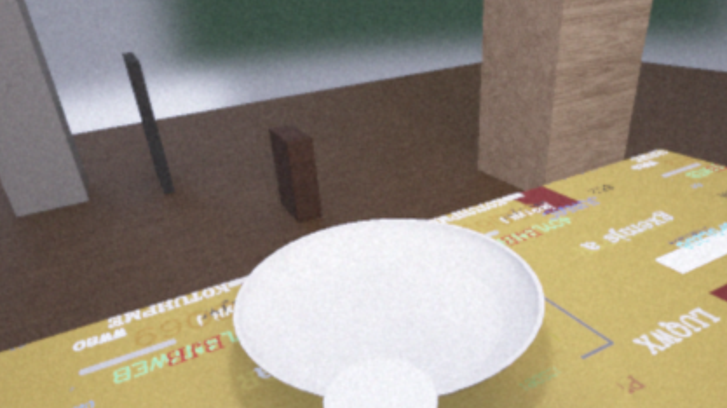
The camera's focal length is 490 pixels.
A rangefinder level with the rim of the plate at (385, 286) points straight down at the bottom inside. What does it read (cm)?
2.1 centimetres.

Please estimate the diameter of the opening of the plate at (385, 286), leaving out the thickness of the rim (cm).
20.4 centimetres.

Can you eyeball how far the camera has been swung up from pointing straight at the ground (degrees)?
66°.

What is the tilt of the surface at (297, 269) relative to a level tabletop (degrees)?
37°.

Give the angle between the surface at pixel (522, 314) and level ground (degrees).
40°.

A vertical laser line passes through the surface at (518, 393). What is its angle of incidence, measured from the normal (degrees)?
0°.

